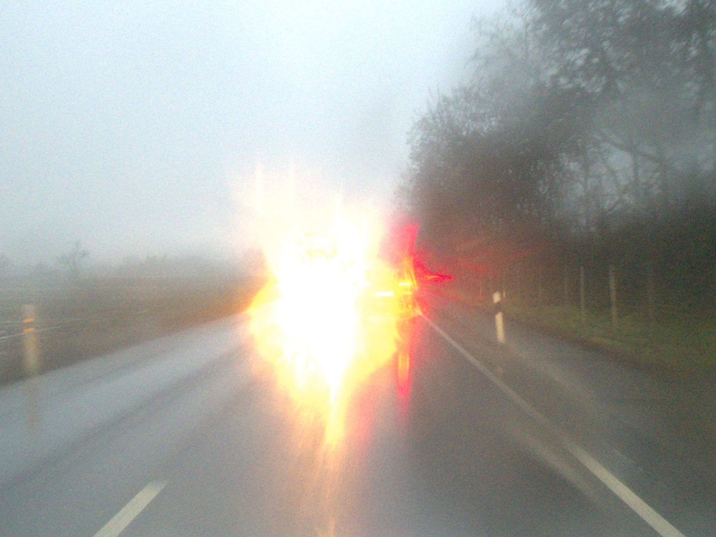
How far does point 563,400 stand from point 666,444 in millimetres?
2336

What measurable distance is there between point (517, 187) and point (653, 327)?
13.0 m

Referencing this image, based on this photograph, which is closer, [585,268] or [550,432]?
[550,432]

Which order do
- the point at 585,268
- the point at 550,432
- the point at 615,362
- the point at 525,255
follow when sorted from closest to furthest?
1. the point at 550,432
2. the point at 615,362
3. the point at 585,268
4. the point at 525,255

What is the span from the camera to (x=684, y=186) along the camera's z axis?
2185 centimetres

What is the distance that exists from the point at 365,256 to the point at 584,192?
11.1m

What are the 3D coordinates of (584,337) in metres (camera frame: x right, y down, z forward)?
(5.65, 1.64, 20.94)

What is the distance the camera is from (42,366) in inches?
586

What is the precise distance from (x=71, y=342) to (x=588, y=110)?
542 inches

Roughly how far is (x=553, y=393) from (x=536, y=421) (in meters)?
1.73

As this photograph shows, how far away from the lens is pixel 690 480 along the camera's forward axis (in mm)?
6246

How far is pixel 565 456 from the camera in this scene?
6795 millimetres

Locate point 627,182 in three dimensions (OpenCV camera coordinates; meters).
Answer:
(8.99, -2.76, 27.96)

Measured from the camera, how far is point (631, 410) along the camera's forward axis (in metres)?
10.1

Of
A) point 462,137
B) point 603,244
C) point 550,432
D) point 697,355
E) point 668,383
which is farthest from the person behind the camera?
point 462,137

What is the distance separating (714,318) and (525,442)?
533 inches

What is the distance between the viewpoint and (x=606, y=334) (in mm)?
21430

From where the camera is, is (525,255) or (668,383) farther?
(525,255)

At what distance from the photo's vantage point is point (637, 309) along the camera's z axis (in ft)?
79.3

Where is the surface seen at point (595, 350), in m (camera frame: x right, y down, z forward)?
(5.33, 1.75, 18.80)

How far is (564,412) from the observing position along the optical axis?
8.64 m

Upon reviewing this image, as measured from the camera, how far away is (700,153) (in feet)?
86.7

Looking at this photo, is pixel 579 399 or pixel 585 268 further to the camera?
pixel 585 268
